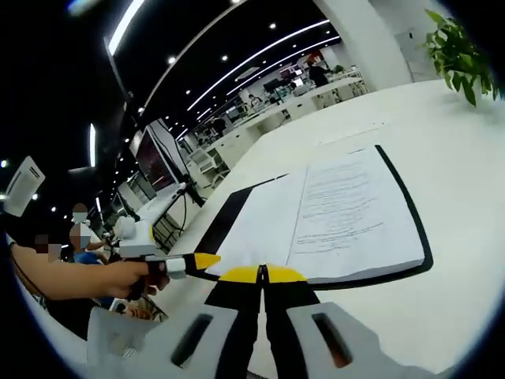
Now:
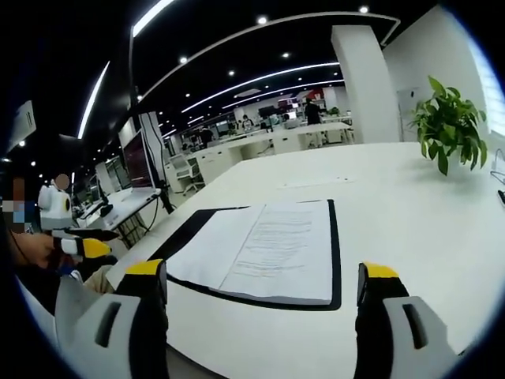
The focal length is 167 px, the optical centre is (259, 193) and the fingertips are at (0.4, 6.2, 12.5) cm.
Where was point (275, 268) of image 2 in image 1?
[347, 234]
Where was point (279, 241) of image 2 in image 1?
[339, 201]
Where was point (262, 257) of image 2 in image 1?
[325, 224]
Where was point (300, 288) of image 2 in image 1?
[387, 253]
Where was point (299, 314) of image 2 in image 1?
[392, 286]
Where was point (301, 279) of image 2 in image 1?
[384, 241]
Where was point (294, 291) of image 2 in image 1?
[381, 259]
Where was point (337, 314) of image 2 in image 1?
[436, 274]
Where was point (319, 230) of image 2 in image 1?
[379, 179]
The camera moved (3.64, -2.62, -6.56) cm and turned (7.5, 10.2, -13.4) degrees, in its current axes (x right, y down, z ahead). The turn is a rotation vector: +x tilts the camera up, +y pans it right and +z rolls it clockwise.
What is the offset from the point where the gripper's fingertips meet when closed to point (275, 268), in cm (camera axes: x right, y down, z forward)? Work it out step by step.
In image 1: (347, 234)
Lens distortion: too large to triangulate
Estimated depth ~ 27.1 cm
Right of the camera ~ 2.9 cm
Down from the camera ~ 13.0 cm
Offset = (right, down, depth) - fingertips = (2.9, 13.0, 27.1) - (0.4, 6.2, 12.5) = (2.5, 6.8, 14.6) cm
Between the fingers? no
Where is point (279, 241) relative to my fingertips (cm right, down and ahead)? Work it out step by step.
In image 1: (339, 201)
Lens distortion: too large to triangulate
Estimated depth ~ 33.4 cm
Right of the camera ~ 4.3 cm
Down from the camera ~ 9.8 cm
Offset = (right, down, depth) - fingertips = (4.3, 9.8, 33.4) - (0.4, 6.2, 12.5) = (3.9, 3.6, 20.9) cm
Between the fingers? no
